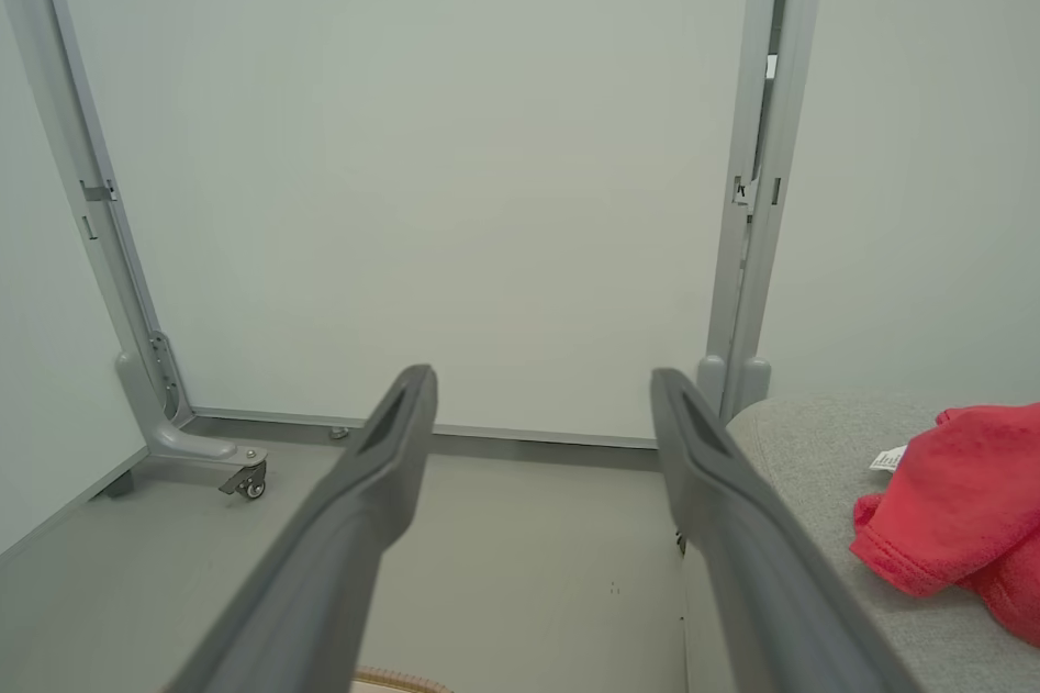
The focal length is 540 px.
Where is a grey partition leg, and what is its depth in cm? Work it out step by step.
Position in the image: (175, 445)
Edges: (125, 392), (263, 491)
Span in pixels = √((263 − 125)² + (491 − 392)²) = 170 px
Actual span ≈ 27.4 cm
Distance = focal length × actual span / span in pixels = 540 × 27.4 / 170 = 87.0 cm
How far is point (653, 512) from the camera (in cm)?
84.6
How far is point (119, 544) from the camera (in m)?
0.825
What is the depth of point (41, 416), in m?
0.726
